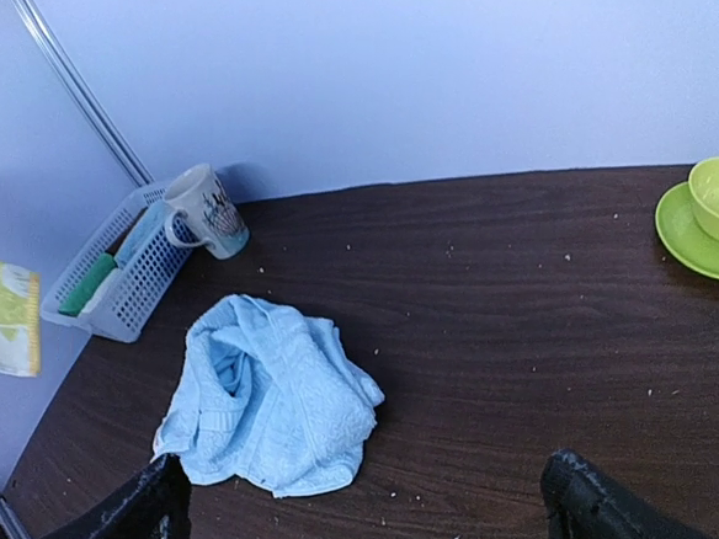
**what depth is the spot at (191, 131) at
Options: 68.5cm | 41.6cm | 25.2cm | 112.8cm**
68.5cm

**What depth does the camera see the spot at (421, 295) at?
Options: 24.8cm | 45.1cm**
45.1cm

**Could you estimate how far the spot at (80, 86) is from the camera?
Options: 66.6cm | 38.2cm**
66.6cm

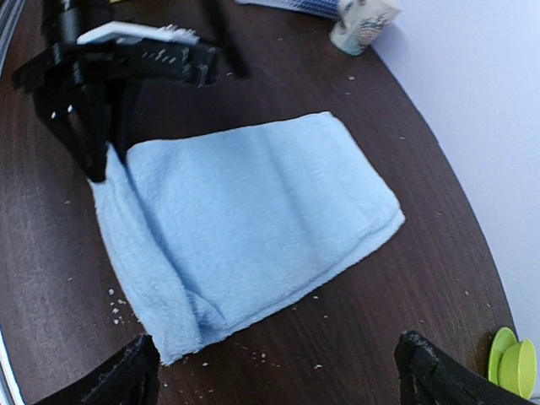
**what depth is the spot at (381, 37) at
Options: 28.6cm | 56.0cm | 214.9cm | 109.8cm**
56.0cm

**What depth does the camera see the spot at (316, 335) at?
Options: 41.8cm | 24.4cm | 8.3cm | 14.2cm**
24.4cm

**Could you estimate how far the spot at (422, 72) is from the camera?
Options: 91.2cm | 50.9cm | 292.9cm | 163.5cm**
50.9cm

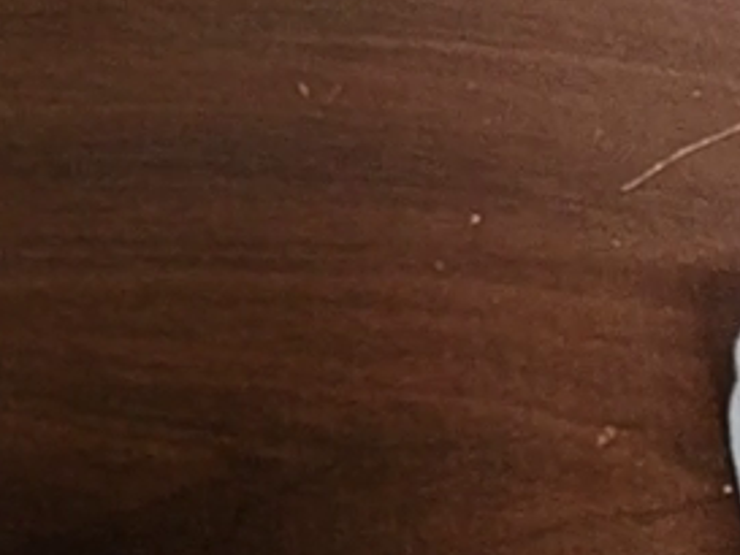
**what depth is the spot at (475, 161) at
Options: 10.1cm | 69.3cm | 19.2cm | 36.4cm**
19.2cm

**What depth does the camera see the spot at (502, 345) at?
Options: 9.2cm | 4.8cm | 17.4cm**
17.4cm

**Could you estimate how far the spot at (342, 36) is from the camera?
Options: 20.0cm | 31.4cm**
20.0cm

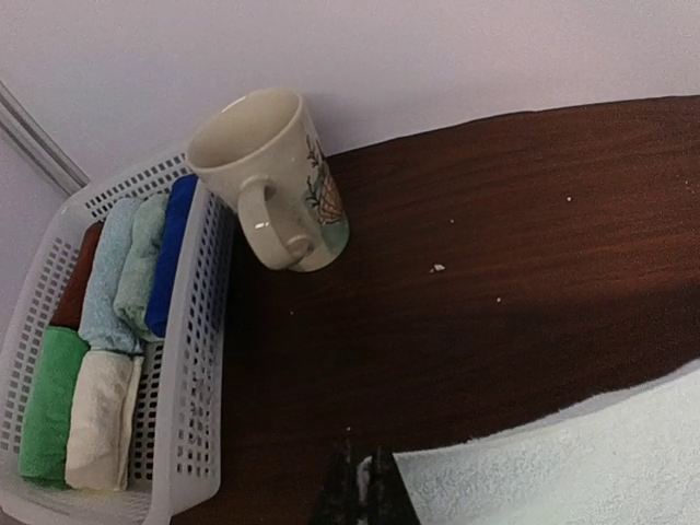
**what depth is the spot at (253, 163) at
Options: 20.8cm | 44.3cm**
20.8cm

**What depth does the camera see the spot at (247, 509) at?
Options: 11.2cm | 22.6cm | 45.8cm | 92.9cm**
22.6cm

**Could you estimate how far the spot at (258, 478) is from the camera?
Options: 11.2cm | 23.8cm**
23.8cm

